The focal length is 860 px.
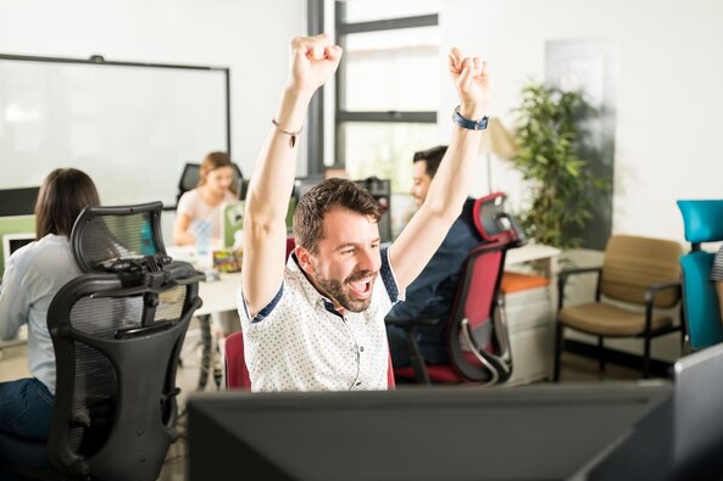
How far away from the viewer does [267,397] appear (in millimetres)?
853

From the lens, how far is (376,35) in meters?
7.63

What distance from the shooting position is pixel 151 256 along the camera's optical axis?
2.74 metres

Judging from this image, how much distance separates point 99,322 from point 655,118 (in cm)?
387

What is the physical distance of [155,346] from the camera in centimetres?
272

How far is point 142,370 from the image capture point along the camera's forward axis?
271 cm

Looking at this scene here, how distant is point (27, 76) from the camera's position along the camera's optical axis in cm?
613

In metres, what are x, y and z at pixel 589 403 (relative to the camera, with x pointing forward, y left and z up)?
(0.88, -0.23, -0.17)

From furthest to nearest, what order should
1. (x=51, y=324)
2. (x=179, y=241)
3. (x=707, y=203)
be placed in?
(x=179, y=241) → (x=707, y=203) → (x=51, y=324)

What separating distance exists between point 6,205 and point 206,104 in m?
3.38

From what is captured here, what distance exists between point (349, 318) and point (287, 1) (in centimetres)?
657

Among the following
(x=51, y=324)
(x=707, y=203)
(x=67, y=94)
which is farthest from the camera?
(x=67, y=94)

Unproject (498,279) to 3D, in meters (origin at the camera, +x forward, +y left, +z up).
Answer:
(3.60, -0.57, -0.16)

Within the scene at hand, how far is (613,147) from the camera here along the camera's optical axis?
5.54m

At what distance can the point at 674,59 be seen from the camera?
5163 mm

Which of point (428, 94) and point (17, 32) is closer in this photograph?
point (17, 32)

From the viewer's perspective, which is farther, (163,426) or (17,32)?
(17,32)

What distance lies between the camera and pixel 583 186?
5.69 m

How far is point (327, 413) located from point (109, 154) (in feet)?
20.3

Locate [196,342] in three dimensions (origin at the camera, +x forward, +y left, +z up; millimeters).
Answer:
(5022, 965, -600)

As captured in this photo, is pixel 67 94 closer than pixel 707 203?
No

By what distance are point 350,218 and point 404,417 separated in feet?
2.66

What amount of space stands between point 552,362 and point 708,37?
2.12 metres
